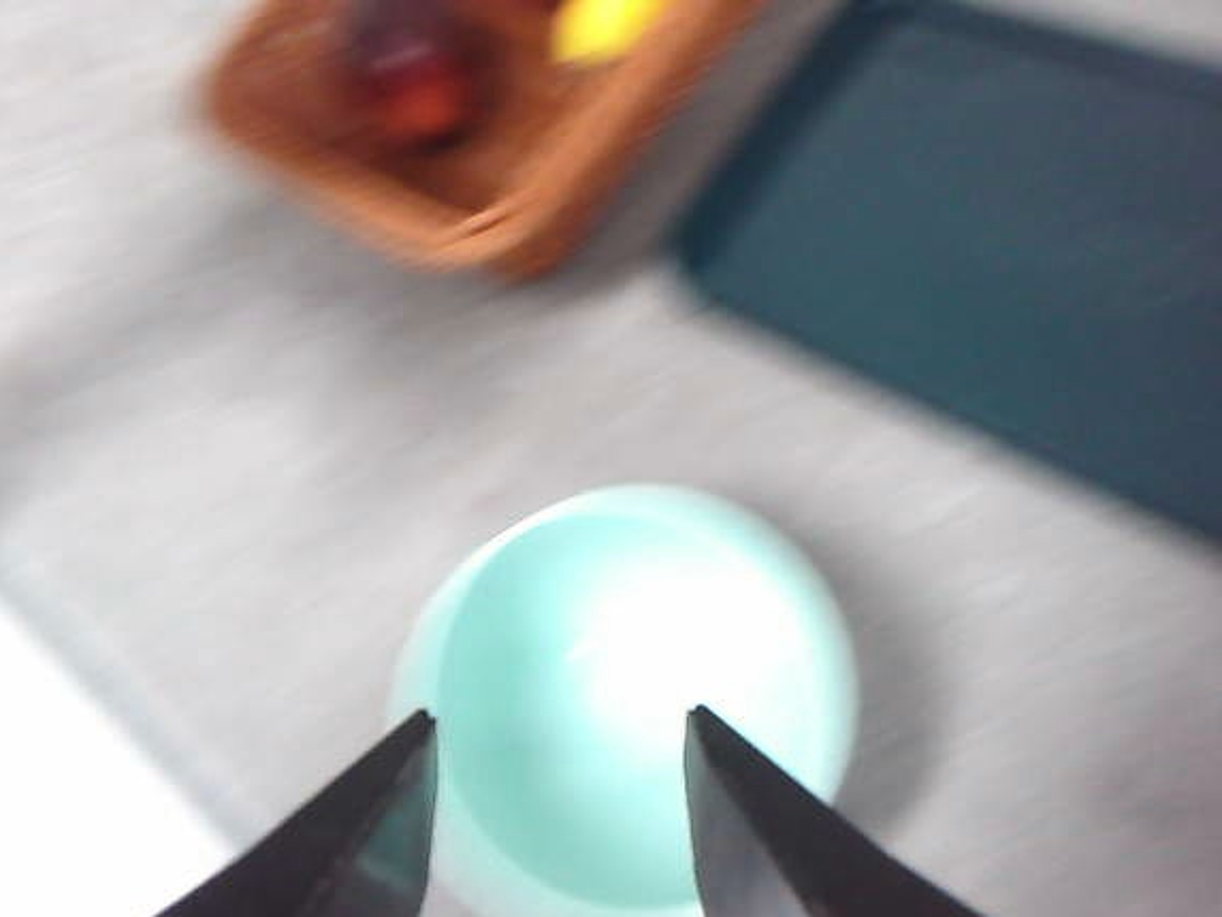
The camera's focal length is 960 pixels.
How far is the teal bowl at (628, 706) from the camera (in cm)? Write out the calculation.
Real span ≈ 15.7 cm
Opposite edges: (439, 879), (791, 544)
Span in the image = √((791 - 439)² + (879 - 544)²) = 486 px
Distance from the camera = focal length × real span / span in the image = 960 × 15.7 / 486 = 31.0 cm
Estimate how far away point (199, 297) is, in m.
0.45
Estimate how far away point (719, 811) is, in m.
0.10
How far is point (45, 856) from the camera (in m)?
0.36
